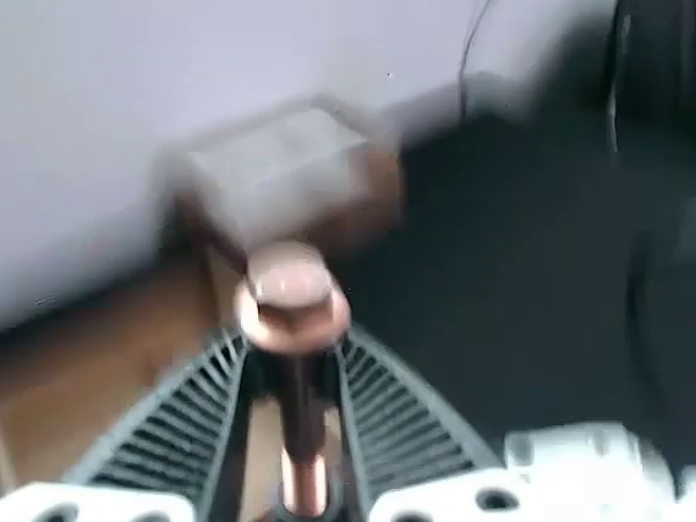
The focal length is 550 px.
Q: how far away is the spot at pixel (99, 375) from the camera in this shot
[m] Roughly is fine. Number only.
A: 0.33
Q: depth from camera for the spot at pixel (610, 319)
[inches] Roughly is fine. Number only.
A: 17
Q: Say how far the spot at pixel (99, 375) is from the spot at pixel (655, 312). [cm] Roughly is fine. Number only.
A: 40
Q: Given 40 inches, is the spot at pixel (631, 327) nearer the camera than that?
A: Yes.
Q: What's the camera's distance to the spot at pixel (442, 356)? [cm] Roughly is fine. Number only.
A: 39
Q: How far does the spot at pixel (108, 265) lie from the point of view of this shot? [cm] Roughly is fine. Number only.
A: 44
